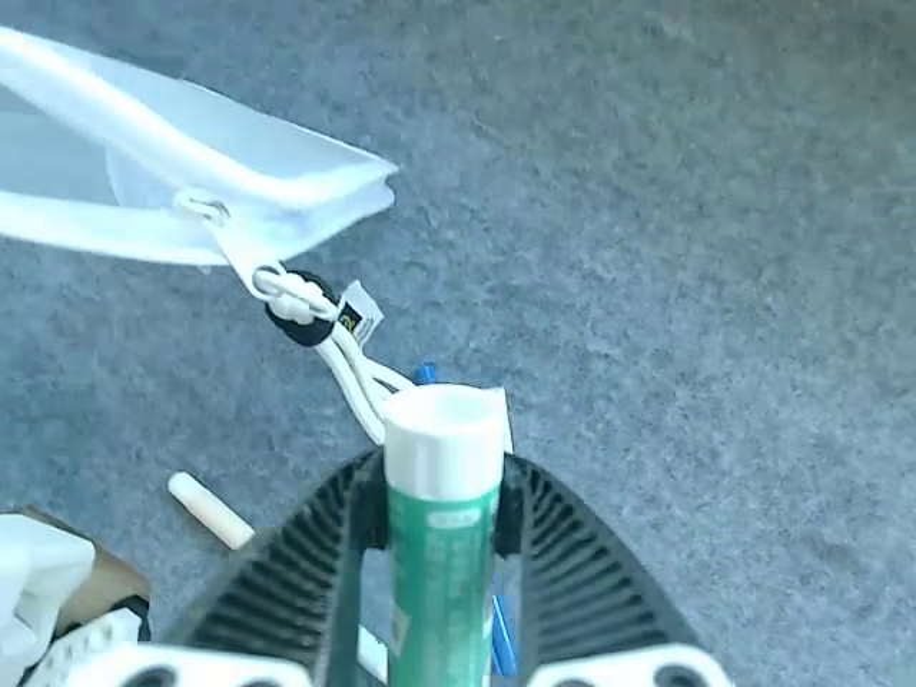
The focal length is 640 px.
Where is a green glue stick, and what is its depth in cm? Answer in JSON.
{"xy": [441, 560], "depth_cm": 11.4}
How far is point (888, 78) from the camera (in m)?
0.352
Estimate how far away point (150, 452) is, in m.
0.311
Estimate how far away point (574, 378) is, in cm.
31.7
